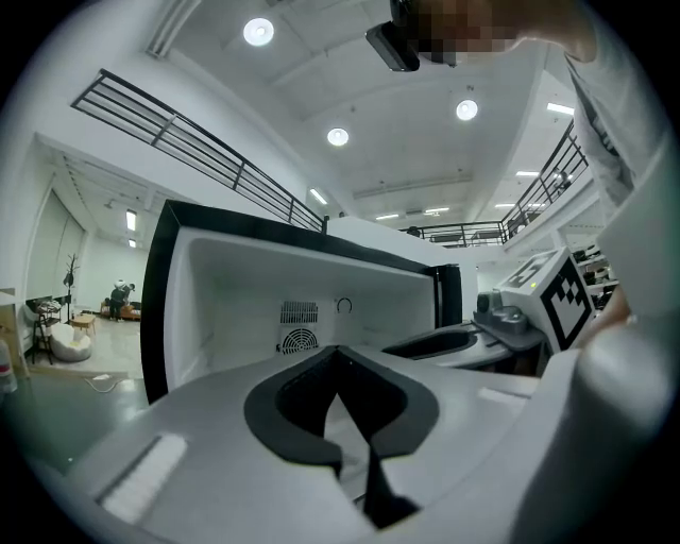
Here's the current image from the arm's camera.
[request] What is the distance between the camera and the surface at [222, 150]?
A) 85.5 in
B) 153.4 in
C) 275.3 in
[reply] A)
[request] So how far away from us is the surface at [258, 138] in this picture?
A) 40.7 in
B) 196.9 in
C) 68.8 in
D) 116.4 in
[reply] D)
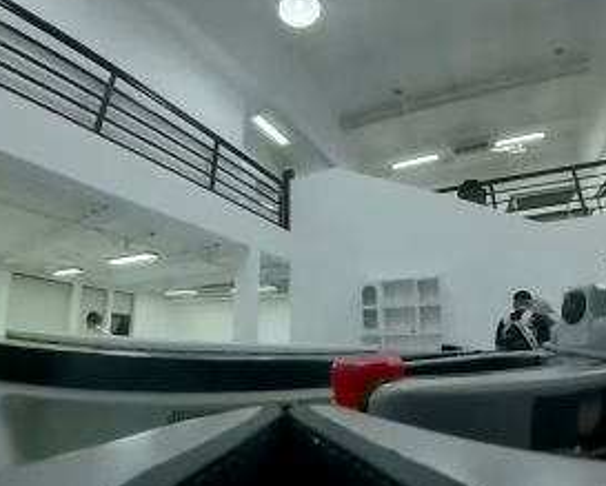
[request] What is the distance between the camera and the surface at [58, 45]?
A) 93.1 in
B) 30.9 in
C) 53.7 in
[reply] A)
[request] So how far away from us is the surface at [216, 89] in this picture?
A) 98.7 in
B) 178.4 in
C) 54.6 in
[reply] B)
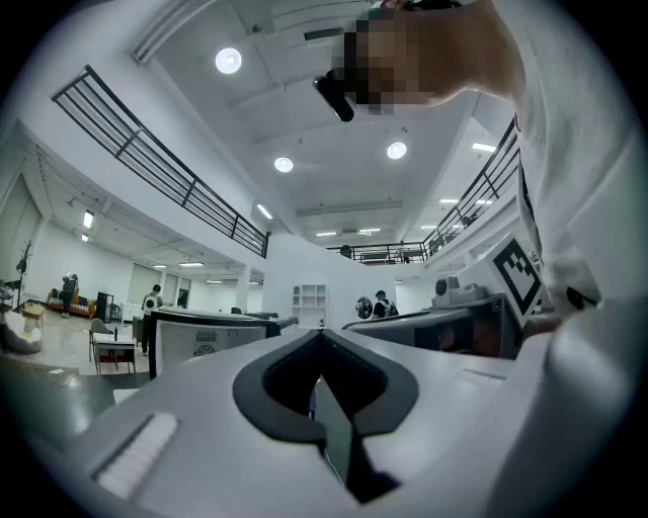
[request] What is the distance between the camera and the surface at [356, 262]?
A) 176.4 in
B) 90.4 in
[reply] A)
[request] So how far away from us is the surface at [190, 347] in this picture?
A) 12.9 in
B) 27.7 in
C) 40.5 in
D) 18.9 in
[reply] D)
